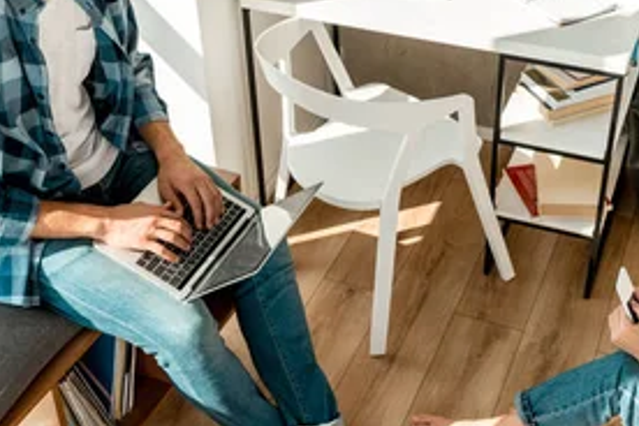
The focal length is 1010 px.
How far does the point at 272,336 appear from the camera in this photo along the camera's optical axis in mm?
1956

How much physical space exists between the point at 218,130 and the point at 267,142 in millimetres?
259

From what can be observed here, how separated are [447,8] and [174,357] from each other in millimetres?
998

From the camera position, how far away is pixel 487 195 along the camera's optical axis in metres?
2.29

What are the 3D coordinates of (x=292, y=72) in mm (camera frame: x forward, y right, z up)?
(2706, -71, 376)

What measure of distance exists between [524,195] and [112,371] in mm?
1057

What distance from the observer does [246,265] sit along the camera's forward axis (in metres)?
1.86

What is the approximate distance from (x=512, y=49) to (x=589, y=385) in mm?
713

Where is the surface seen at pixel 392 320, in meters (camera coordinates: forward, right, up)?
(2.41, 0.17, -0.25)

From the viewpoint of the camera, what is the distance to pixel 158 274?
1.79 metres

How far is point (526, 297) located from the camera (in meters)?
2.44

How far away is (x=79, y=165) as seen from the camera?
1944 millimetres

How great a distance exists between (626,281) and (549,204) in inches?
21.3

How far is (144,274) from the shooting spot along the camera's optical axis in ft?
5.84

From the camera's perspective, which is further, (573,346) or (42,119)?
(573,346)

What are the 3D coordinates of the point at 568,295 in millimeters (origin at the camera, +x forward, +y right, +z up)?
(2445, 604, -199)

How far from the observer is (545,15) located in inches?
86.0

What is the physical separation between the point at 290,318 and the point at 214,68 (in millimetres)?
710

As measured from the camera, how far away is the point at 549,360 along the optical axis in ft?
7.49

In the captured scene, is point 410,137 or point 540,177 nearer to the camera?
point 410,137
